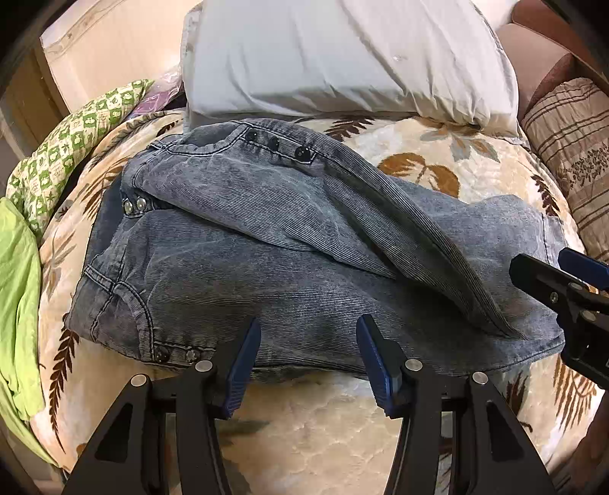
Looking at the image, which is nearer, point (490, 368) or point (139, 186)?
point (490, 368)

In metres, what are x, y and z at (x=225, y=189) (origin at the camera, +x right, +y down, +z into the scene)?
(-0.078, -0.067, 0.212)

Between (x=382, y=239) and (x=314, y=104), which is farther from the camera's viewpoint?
(x=314, y=104)

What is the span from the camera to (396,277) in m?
0.200

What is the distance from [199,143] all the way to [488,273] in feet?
1.158

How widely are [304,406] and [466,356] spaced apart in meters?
0.150

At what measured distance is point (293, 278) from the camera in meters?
0.195

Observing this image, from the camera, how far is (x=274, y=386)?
0.174m

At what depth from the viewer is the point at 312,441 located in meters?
0.150

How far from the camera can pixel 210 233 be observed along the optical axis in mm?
230

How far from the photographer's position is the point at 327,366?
6.09 inches

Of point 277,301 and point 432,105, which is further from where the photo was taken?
point 432,105

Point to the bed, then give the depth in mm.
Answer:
(323,419), 158 mm

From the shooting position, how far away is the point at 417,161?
286mm

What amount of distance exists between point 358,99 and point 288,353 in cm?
34.0

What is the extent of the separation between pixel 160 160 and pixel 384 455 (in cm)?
37.9

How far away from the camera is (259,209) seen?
211 mm

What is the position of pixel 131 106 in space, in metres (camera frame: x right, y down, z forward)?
(-0.474, -0.413, 0.406)
